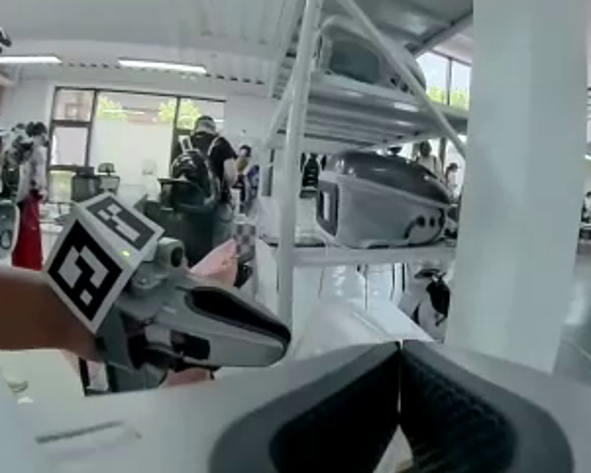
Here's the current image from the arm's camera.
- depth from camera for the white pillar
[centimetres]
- around 47.8cm
